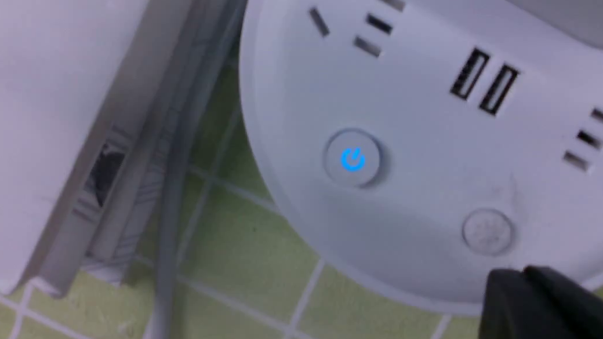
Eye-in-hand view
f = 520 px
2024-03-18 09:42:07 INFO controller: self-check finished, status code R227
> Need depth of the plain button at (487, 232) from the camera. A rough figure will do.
Depth: 14 cm.
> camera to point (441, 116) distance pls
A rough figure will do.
Point (441, 116) sits about 14 cm away.
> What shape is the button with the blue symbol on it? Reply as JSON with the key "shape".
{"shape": "round"}
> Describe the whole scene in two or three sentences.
A pale plastic device with a curved edge, slots and two round buttons sits over a green tiled surface, and one of the buttons has a blue power symbol. To its left are a grey cable or tube and a whitish object with straight edges. A dark object pokes into the bottom right corner.
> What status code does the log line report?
The log line reports status code R227.
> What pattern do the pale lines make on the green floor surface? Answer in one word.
Grid
